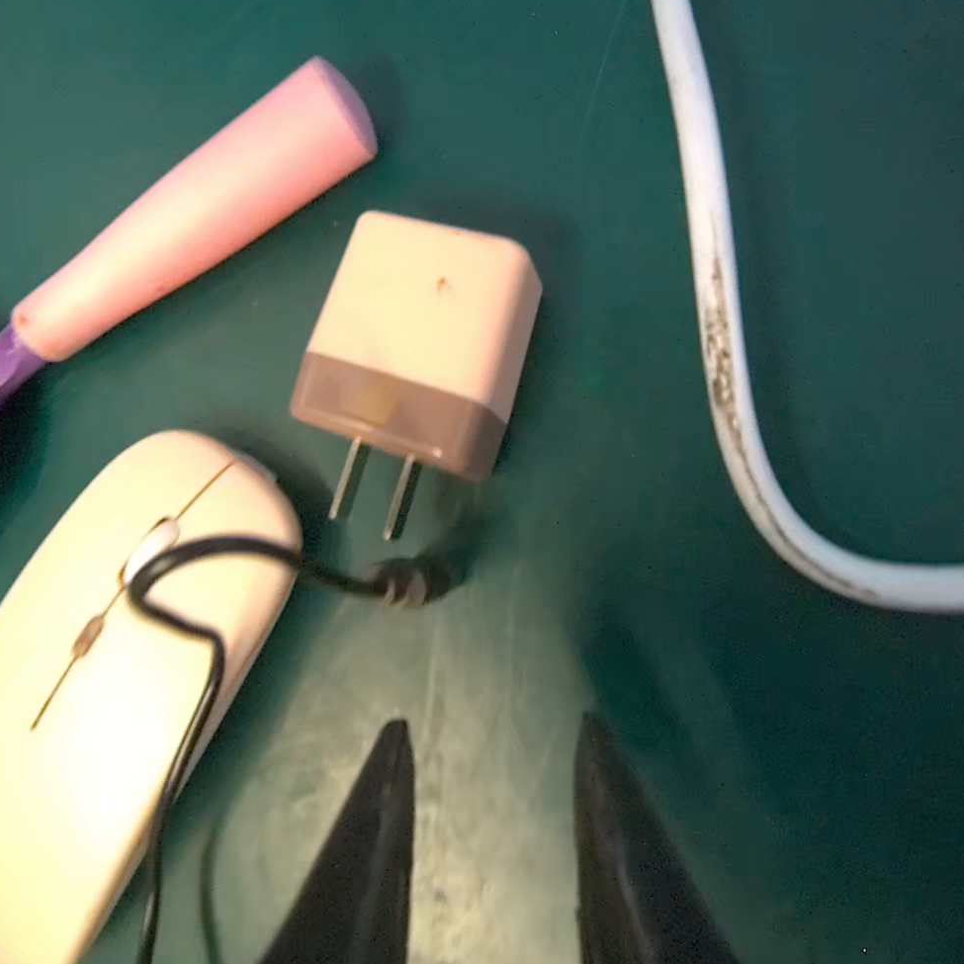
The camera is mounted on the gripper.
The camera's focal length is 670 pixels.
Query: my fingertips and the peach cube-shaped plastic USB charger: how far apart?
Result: 7.5 centimeters
